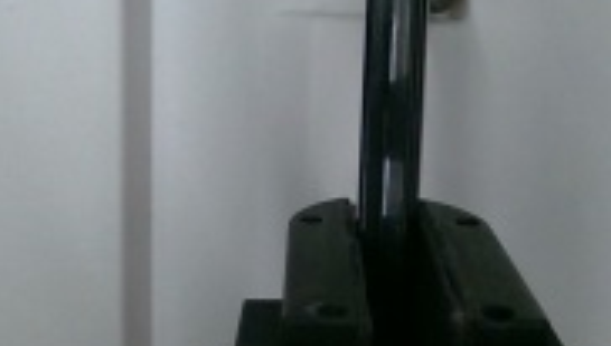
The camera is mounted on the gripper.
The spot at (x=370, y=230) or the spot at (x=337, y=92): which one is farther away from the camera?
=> spot at (x=337, y=92)
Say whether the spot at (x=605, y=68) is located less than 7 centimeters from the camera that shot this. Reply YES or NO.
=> NO
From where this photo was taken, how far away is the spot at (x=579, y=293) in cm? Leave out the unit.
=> 17.2
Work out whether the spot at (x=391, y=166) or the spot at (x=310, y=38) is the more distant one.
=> spot at (x=310, y=38)
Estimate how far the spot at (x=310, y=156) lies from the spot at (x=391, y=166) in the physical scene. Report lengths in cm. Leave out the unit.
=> 6.3
